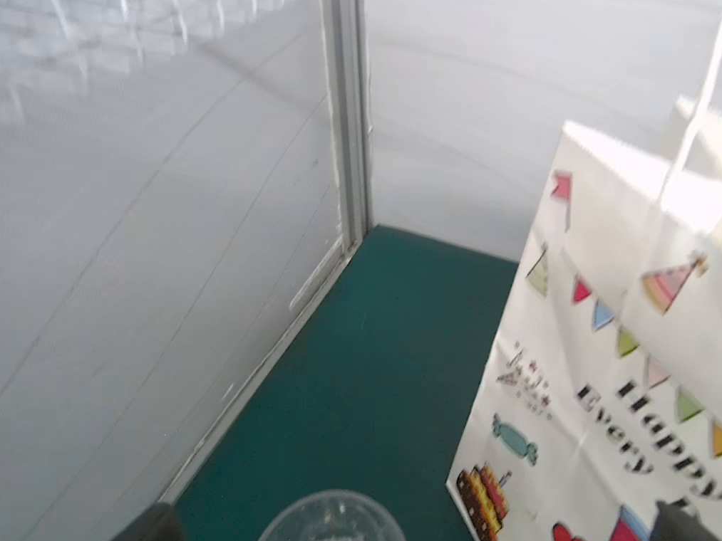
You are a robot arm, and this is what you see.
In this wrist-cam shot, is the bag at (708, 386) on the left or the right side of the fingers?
right

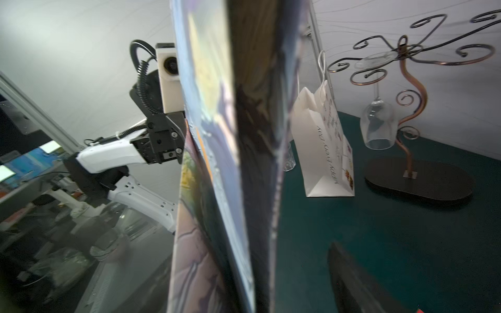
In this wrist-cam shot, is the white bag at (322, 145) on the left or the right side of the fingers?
right

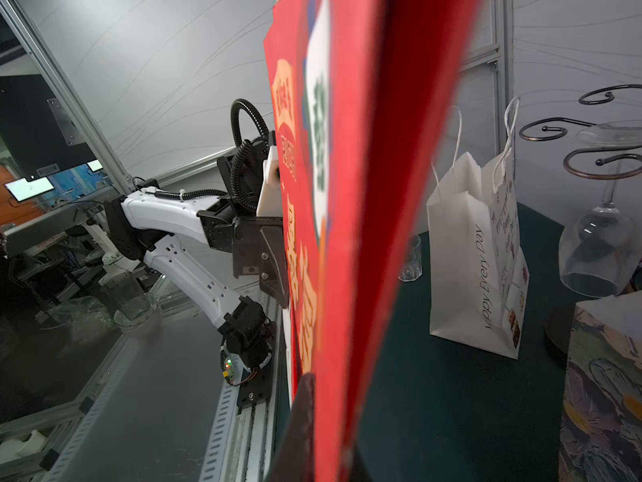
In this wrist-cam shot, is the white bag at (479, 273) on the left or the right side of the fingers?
right

